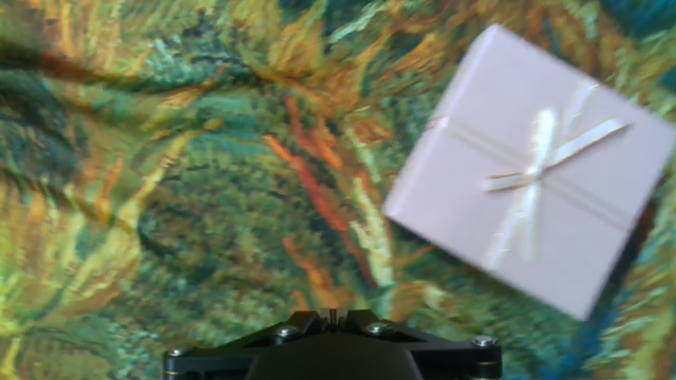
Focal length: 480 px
What is the depth value of the point at (466, 190)?
Answer: About 0.323 metres.
What is the depth value of the point at (639, 64)?
Answer: About 0.401 metres.
What is the depth value of the point at (153, 241)?
Answer: About 0.385 metres.
What is the depth value of the point at (390, 249)?
Answer: About 0.394 metres.
What is the depth value of the point at (195, 263)?
Answer: About 0.387 metres.
What is the depth value of the point at (375, 59)?
Answer: About 0.388 metres.
How far away from the viewer does the point at (280, 245) sit?
Answer: About 0.390 metres.
